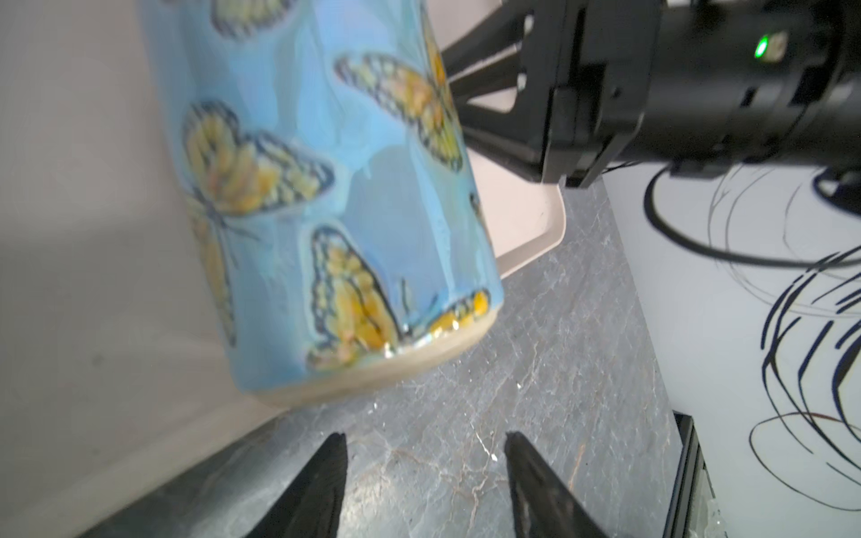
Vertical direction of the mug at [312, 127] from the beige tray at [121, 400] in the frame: up
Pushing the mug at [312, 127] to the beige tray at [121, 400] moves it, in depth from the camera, farther
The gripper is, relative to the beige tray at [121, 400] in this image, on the right.
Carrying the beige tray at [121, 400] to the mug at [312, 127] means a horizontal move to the right in the frame.
